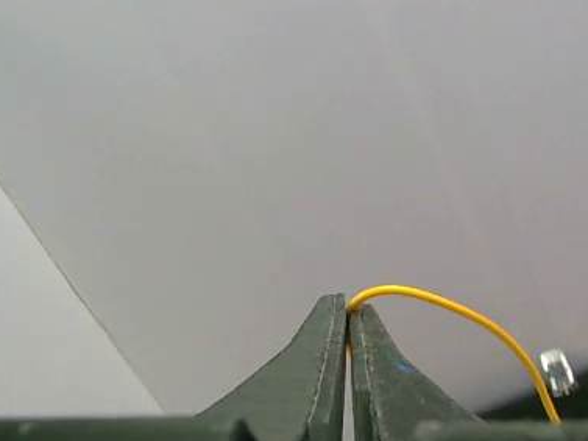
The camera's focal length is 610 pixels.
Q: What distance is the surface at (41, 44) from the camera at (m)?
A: approx. 0.567 m
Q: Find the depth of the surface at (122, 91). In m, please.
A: approx. 0.574 m
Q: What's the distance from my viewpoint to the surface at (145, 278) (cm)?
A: approx. 63.1 cm
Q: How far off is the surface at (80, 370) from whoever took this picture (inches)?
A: approx. 23.4 in
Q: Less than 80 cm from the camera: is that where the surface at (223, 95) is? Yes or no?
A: yes
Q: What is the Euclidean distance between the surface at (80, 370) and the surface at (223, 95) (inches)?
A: approx. 11.5 in
